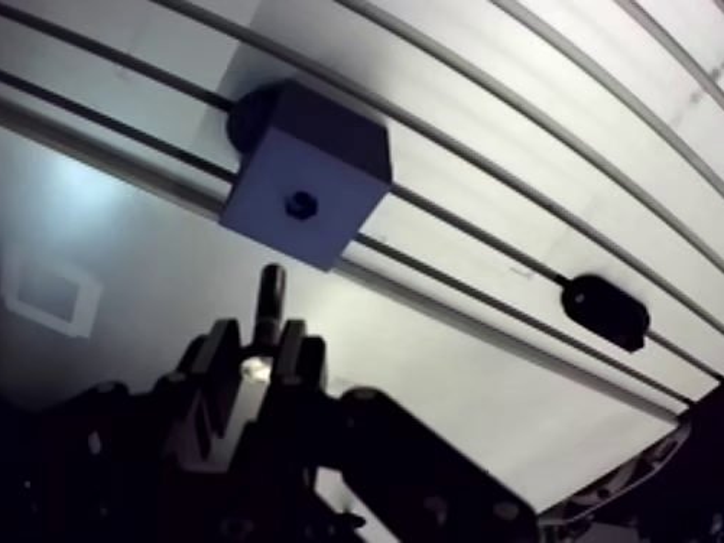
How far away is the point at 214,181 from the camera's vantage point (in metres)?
0.383

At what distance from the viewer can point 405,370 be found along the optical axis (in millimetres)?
500

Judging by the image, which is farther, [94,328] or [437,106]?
[94,328]

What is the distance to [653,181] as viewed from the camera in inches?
14.71

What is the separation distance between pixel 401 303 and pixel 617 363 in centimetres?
25.5

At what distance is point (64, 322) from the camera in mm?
464

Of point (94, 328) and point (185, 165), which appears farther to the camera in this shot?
point (94, 328)

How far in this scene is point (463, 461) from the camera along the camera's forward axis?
0.106m

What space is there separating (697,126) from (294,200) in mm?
292

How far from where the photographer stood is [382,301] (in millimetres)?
444

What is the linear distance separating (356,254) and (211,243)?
0.110 metres

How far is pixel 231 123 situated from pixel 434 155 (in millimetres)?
136

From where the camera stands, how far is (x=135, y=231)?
39.6 cm

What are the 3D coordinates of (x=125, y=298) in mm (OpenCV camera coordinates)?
(-202, 22, 442)

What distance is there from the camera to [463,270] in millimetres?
435

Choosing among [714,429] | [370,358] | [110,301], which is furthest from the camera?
[714,429]

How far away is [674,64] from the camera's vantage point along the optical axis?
31.2 cm

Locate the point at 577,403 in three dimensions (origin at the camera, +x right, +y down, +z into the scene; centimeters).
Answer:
(22.5, 13.7, 53.6)

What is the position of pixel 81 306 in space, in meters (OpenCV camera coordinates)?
(-0.250, 0.030, 0.449)

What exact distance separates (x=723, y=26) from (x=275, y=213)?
32.4 cm

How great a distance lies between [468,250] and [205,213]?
199mm

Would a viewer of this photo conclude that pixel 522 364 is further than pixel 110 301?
Yes

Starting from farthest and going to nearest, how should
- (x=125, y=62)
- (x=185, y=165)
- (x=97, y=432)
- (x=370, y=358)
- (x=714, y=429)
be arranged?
(x=714, y=429)
(x=370, y=358)
(x=185, y=165)
(x=125, y=62)
(x=97, y=432)
